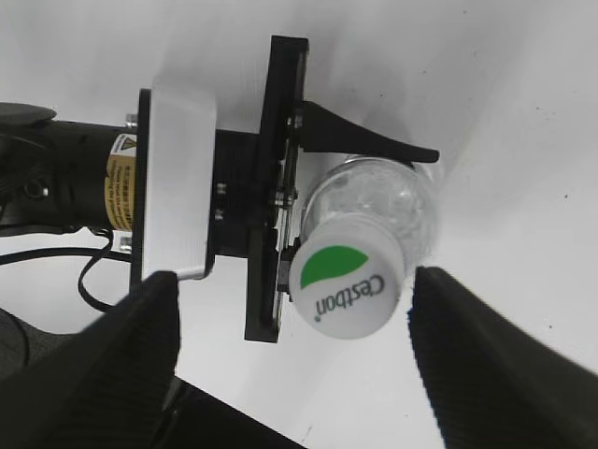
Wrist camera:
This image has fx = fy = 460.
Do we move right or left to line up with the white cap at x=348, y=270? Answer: Right, that's it.
